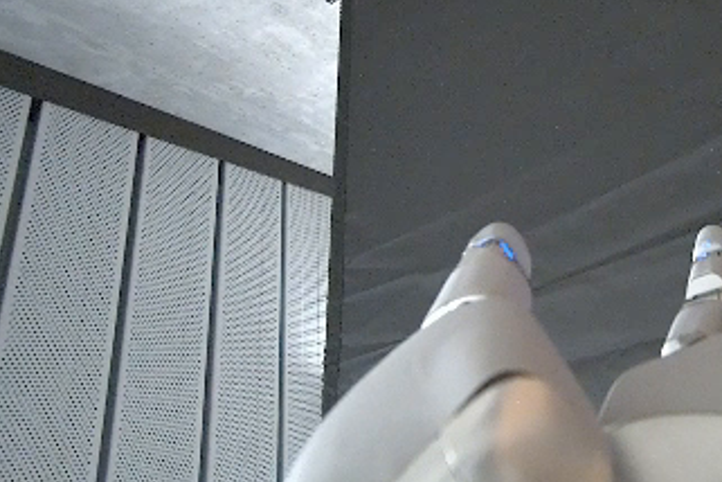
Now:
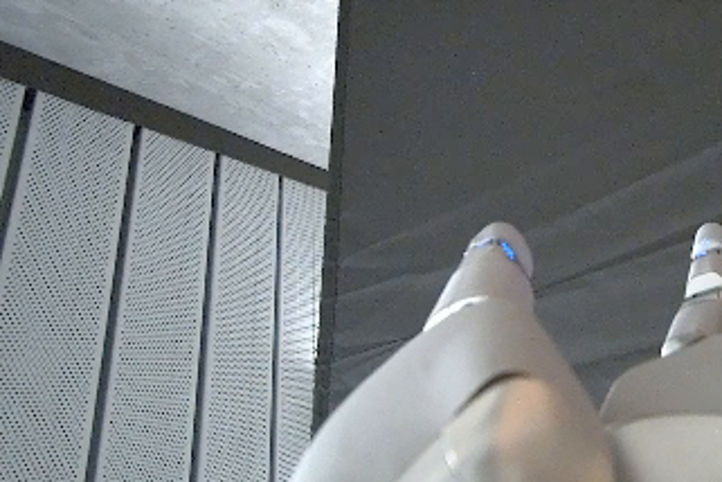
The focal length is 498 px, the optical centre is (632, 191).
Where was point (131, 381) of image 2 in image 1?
[141, 383]
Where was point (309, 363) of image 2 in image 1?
[316, 365]
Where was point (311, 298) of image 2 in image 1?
[318, 300]
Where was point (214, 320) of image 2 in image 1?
[221, 323]
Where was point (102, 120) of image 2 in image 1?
[107, 129]
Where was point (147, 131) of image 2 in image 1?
[151, 140]
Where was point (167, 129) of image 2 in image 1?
[171, 137]
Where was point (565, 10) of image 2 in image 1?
[566, 9]
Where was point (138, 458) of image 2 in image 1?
[146, 460]
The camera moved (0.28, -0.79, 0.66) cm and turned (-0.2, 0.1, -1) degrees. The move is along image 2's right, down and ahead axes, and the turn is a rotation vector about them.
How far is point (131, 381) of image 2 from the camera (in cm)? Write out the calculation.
Same point in image 1: (141, 383)
Lens distortion: small, but non-square pixels can throw off triangulation
Depth: about 116.6 cm
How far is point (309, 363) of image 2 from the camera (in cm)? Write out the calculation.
Same point in image 1: (316, 365)
Lens distortion: small, but non-square pixels can throw off triangulation
Depth: about 157.4 cm
